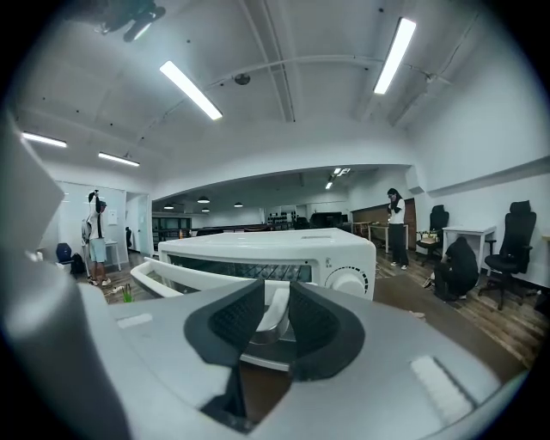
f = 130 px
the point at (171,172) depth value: 3.381 m
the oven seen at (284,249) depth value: 0.162 m
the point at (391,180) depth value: 2.645 m
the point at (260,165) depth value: 2.755 m
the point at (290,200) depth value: 4.430 m
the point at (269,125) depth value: 2.612 m
